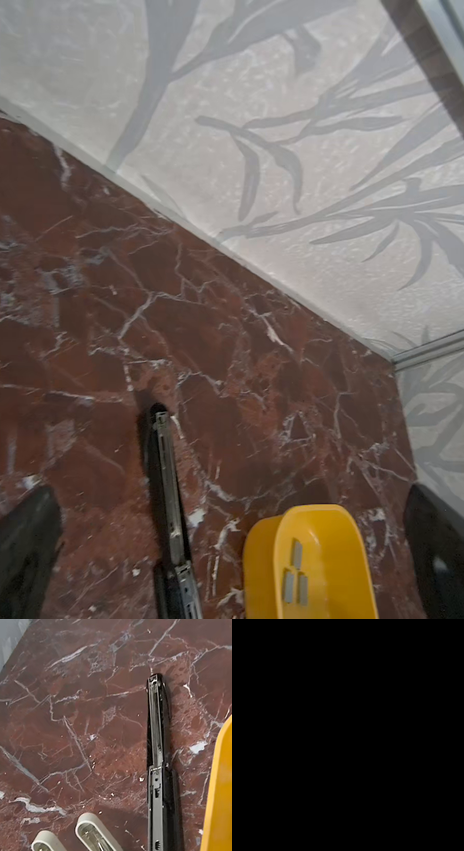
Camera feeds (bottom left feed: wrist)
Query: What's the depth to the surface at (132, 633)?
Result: Estimated at 571mm.
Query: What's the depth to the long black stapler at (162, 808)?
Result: Estimated at 309mm.
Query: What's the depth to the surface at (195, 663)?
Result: Estimated at 442mm.
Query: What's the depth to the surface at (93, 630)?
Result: Estimated at 648mm.
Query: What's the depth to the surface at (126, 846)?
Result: Estimated at 343mm.
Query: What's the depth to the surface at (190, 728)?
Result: Estimated at 384mm.
